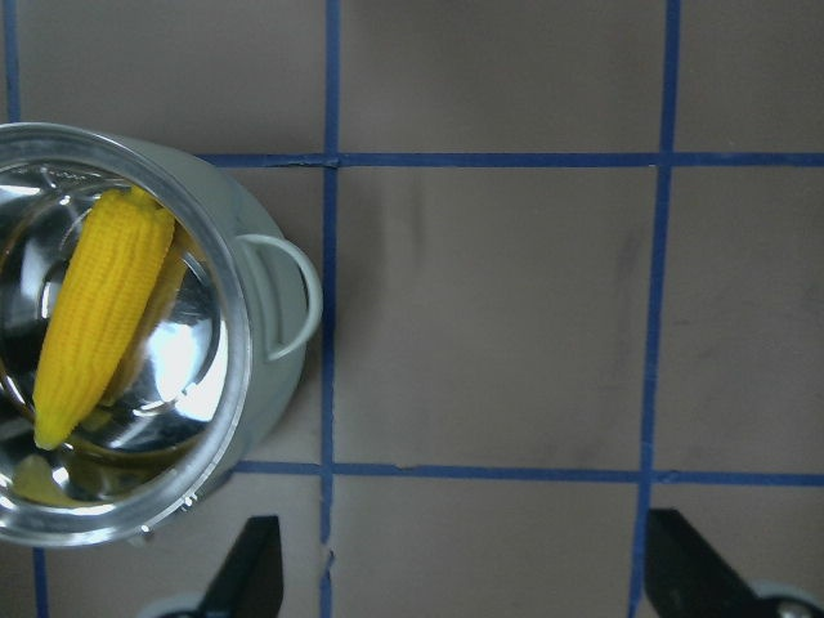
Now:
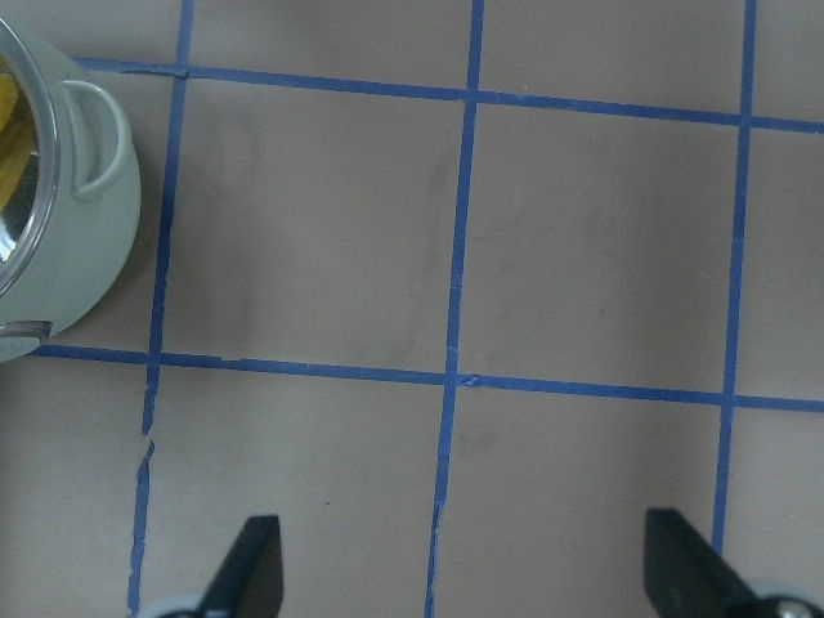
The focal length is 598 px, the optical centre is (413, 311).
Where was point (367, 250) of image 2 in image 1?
[548, 344]
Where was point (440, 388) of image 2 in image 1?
[634, 486]
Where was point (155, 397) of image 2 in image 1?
[331, 507]
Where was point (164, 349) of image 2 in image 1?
[336, 459]
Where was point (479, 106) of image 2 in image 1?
[674, 170]
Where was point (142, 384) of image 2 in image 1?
[317, 495]
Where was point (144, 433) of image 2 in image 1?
[323, 543]
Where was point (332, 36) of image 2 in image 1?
[498, 102]
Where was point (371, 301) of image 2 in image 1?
[555, 399]
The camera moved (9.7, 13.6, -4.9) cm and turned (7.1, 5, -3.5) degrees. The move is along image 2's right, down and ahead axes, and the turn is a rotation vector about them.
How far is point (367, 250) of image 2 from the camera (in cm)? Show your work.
Same point in image 1: (548, 344)
Lens distortion: small
Corrected for the turn = (548, 344) rotated by (-7.1, -5, 3.5) degrees = (491, 425)
Disparity in y = 425 - 250 = 175 px
Pixels from centre = 425 - 311 = 114 px
Depth = (focal length × move down - pixels from centre × move ahead) / disparity = (598 × 13.6 - 114 × (-4.9)) / 175 = (8132.8 - (-558.6)) / 175 = 8691.4 / 175 = 49.7 cm
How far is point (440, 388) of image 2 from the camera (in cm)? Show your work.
Same point in image 1: (634, 486)
Lens distortion: small
Corrected for the turn = (634, 486) rotated by (-7.1, -5, 3.5) degrees = (572, 576)
Disparity in y = 576 - 388 = 188 px
Pixels from centre = 576 - 311 = 265 px
Depth = (focal length × move down - pixels from centre × move ahead) / disparity = (598 × 13.6 - 265 × (-4.9)) / 188 = (8132.8 - (-1298.5)) / 188 = 9431.3 / 188 = 50.2 cm
